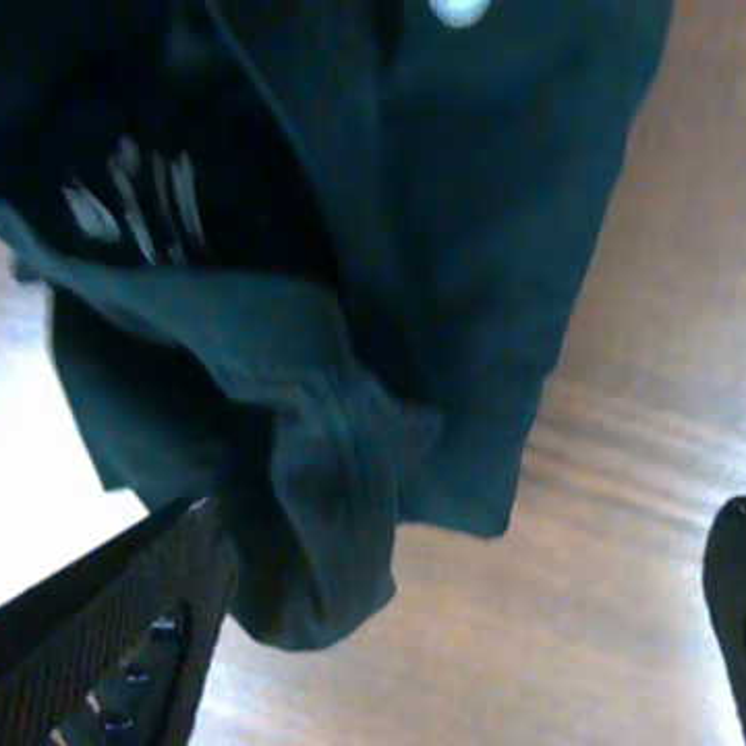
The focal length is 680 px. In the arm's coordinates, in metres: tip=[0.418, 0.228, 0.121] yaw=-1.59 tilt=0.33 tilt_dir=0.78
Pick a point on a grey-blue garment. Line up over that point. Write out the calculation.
Grey-blue garment: at (496, 104)
Spot straight below the gripper: (562, 400)
Offset right in the image: about -0.015 m
Offset up in the image: about 0.085 m
Image right, in the arm's axes = (cos(yaw), sin(yaw)) = (cos(-1.59), sin(-1.59)) = (-0.019, -1.000)
Image up, in the arm's axes = (-sin(yaw), cos(yaw)) = (1.000, -0.019)
Move = offset right * image right + offset up * image up = -0.015 * (-0.019, -1.000) + 0.085 * (1.000, -0.019) = (0.085, 0.013) m
Goal = tip + move = (0.418, 0.228) + (0.085, 0.013) = (0.503, 0.241) m
Distance to move = sqrt(0.085^2 + 0.013^2) = 0.086 m
Lined up already (within 0.02 m)? 0.086 >= 0.02, so no
